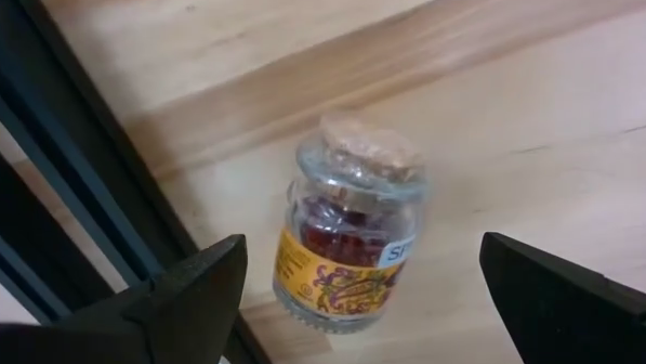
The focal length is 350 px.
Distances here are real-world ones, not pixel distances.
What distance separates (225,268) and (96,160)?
6.3 cm

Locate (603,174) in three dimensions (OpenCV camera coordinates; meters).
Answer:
(0.094, -0.002, 0.114)

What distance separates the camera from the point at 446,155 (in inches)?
4.64

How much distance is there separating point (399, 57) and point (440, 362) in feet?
0.461

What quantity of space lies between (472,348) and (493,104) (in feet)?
0.371

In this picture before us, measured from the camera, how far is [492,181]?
0.393 feet

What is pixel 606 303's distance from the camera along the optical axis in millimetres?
62

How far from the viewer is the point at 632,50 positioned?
9.7 cm

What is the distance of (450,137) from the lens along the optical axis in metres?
0.115

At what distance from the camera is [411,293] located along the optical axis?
0.147 meters

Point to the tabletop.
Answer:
(546, 130)

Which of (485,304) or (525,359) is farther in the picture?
(485,304)

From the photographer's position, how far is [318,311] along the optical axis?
0.362 ft

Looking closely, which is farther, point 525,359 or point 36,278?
point 36,278

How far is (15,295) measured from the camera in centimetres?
14.7

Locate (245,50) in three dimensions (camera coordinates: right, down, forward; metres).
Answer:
(-0.024, -0.041, 0.111)

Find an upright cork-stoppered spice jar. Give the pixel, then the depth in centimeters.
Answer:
(346, 239), 10.2 centimeters

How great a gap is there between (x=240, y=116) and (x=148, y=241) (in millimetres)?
56

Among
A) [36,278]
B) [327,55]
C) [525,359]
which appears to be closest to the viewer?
[525,359]
